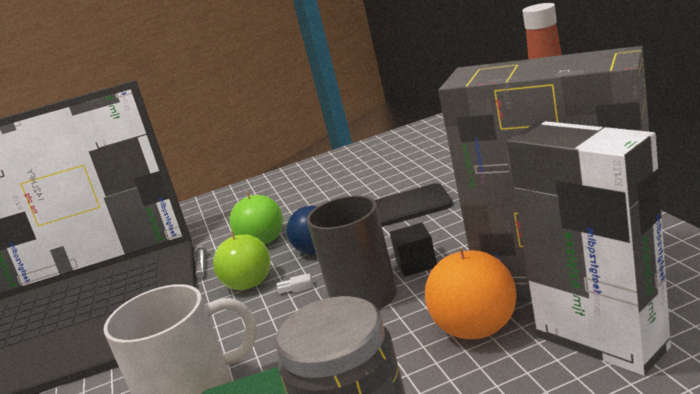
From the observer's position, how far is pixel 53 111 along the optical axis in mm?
878

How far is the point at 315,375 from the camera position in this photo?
0.430 metres

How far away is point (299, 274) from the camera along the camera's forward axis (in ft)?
2.688

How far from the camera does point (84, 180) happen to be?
90.4 cm

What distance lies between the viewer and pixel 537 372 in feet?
1.903

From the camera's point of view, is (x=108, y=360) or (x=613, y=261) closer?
(x=613, y=261)

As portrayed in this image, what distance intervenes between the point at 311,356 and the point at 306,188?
24.78 inches

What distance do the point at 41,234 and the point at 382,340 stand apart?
2.017 ft

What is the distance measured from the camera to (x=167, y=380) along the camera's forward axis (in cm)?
60.2

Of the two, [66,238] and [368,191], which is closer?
[66,238]

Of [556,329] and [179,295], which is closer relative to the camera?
[556,329]

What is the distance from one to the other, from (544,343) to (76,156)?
599 millimetres

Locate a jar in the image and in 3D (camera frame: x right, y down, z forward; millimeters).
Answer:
[337, 349], at (-7, 90, 429)

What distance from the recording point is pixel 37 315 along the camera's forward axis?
852mm

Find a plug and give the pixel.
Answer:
[295,284]

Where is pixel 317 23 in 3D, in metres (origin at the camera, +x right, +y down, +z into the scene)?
(-0.107, -0.573, 2.419)

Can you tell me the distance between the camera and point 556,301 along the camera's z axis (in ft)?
1.913

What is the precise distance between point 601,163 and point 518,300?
216 millimetres

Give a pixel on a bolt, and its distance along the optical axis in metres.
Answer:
(200, 260), 0.884 metres

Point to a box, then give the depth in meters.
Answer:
(594,240), 0.527 meters

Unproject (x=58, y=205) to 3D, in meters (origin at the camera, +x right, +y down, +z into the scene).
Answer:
(-0.361, 0.010, 0.905)
